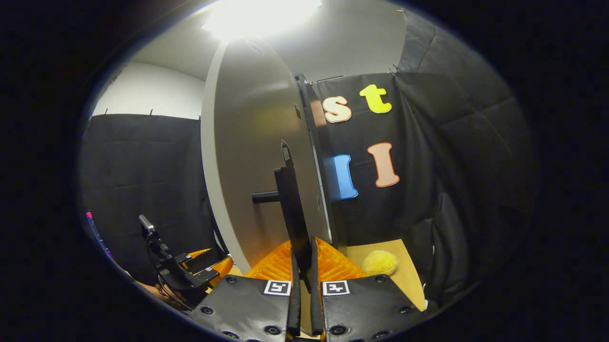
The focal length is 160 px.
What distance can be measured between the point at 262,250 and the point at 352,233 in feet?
3.229

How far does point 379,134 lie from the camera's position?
92.0 cm

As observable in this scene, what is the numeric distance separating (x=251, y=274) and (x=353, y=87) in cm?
134.6

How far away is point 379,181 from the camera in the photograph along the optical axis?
909 millimetres

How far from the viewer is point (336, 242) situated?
478 mm

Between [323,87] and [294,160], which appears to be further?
[323,87]

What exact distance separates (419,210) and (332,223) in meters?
0.769

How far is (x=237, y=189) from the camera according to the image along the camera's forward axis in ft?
0.358

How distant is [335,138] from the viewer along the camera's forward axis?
100.4 centimetres

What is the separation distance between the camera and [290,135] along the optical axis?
28.6 cm

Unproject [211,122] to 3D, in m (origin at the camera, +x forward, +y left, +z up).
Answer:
(0.091, 0.069, 0.044)

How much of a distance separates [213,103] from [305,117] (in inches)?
16.99

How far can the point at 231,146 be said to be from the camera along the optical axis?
11.2 centimetres

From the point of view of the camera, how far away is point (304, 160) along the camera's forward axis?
0.356m

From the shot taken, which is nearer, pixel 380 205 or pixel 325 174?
pixel 325 174

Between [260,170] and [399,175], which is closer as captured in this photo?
[260,170]

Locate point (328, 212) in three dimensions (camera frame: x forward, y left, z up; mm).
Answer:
(489, -80, -145)
